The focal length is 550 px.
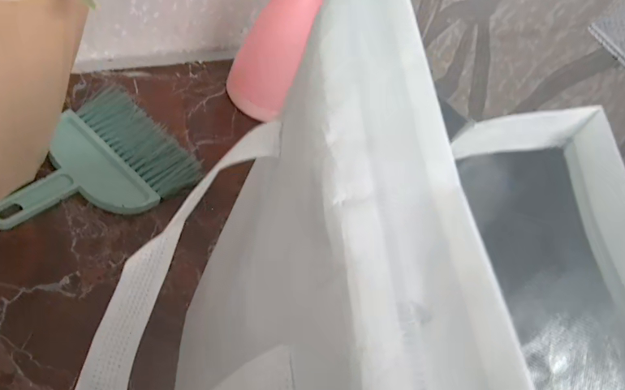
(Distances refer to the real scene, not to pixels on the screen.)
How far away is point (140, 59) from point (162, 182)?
182mm

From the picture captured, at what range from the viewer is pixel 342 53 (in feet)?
0.79

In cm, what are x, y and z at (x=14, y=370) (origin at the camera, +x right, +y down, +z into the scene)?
(-20.5, 11.1, 33.6)

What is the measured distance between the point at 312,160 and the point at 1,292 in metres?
0.29

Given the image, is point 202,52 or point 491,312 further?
point 202,52

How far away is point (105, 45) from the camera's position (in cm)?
61.8

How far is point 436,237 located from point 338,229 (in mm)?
30

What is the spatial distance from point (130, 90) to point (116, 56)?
79mm

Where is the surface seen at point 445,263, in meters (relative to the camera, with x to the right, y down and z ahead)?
(0.037, 0.020, 0.164)

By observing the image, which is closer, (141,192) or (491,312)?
(491,312)

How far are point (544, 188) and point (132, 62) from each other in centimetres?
46.1

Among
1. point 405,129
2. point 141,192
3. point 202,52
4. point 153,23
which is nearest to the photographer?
point 405,129

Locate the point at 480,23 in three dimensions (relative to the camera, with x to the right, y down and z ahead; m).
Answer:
(0.212, -0.200, 0.814)

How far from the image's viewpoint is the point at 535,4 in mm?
765

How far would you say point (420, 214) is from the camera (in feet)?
0.59

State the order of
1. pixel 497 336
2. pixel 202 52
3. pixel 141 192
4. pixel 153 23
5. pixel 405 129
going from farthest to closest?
pixel 202 52
pixel 153 23
pixel 141 192
pixel 405 129
pixel 497 336

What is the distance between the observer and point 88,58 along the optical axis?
24.00 inches

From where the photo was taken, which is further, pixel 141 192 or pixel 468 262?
pixel 141 192

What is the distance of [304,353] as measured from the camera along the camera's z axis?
17.7cm

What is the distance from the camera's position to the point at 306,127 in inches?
8.96

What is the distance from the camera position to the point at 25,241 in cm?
40.6

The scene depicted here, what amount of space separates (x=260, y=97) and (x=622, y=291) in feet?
1.44

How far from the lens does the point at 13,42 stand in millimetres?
312
